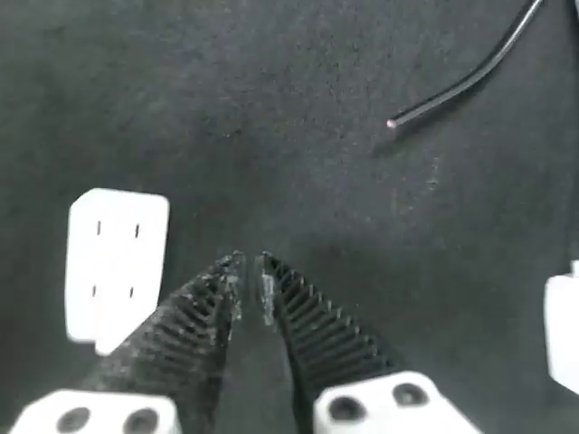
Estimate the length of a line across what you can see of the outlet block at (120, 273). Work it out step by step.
True size: about 3.5 cm
Endpoints: (65, 268), (161, 278)
Size in the image = sqrt((161 - 65)^2 + (278 - 268)^2) = 97 px
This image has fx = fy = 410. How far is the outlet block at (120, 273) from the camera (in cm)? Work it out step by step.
Distance = focal length * true size / size in the image = 410 * 3.5 / 97 = 14.8 cm
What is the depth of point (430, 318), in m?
0.18
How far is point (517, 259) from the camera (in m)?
0.18
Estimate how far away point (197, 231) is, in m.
0.16
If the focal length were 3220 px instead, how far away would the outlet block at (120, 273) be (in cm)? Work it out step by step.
Distance = focal length * true size / size in the image = 3220 * 3.5 / 97 = 116.2 cm
